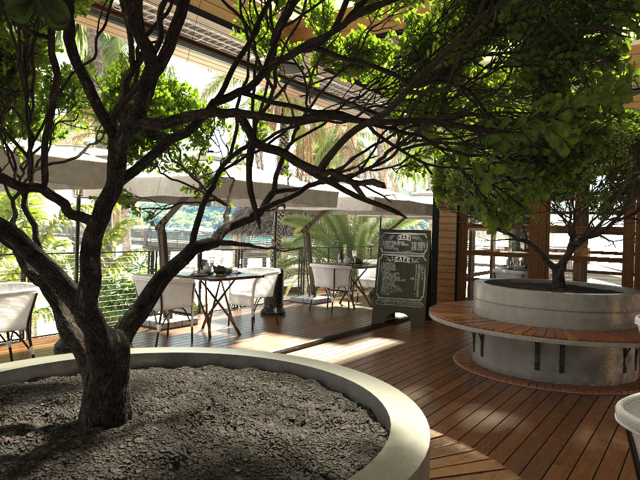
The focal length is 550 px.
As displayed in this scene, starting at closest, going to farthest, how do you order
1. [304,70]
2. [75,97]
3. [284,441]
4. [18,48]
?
1. [284,441]
2. [18,48]
3. [75,97]
4. [304,70]

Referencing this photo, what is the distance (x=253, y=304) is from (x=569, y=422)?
4.28 m

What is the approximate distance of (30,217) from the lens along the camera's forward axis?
177cm

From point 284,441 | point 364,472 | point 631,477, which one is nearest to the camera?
point 364,472

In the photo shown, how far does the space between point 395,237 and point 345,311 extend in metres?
1.70

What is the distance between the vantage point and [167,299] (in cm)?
620

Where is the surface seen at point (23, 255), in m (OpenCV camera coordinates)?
(-0.79, 0.07, 1.48)

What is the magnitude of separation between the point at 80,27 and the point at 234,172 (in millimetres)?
12180

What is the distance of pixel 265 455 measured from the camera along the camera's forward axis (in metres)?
1.36

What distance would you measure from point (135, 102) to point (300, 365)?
55.9 inches

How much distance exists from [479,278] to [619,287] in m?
3.36

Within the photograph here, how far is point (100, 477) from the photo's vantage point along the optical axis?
120cm

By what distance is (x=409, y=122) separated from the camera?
725 millimetres

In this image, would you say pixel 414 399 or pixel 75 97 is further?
pixel 414 399

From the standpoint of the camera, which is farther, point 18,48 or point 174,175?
point 174,175

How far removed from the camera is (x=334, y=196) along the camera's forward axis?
24.0ft

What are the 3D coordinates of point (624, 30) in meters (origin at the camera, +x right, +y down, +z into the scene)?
(0.73, -0.47, 1.32)

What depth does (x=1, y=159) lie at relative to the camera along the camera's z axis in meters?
3.86

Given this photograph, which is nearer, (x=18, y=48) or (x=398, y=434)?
(x=398, y=434)

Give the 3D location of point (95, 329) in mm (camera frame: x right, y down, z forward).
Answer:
(-575, 256, 1421)

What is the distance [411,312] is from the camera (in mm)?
7938

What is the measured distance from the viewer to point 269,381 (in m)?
2.08

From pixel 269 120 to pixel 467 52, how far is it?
122 centimetres
